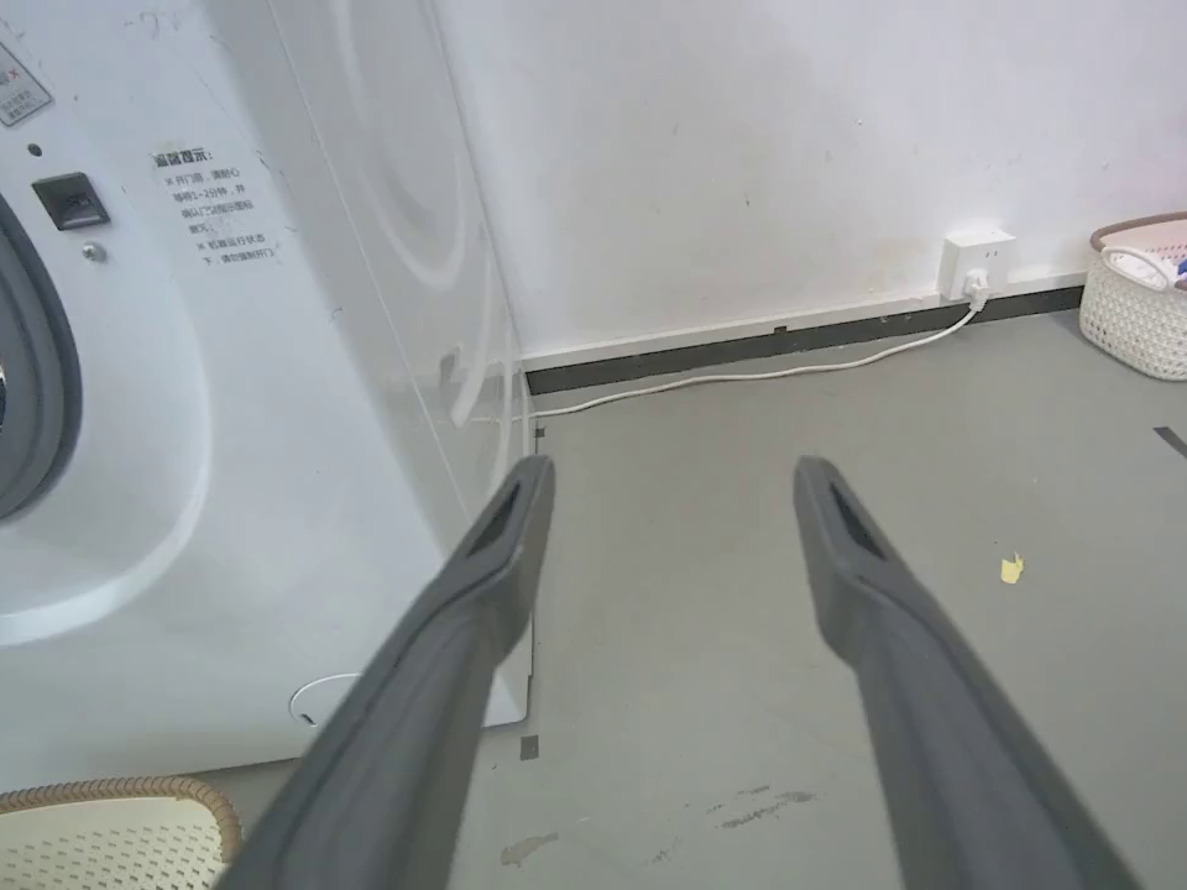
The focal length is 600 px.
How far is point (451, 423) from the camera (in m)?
0.437
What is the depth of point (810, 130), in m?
0.761
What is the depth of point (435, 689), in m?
0.066
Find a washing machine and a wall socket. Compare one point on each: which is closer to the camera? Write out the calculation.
Washing machine: pixel (200, 412), depth ≈ 30.7 cm
Wall socket: pixel (976, 249), depth ≈ 86.4 cm
Compare the depths: 30.7 < 86.4
Closer to the camera: washing machine
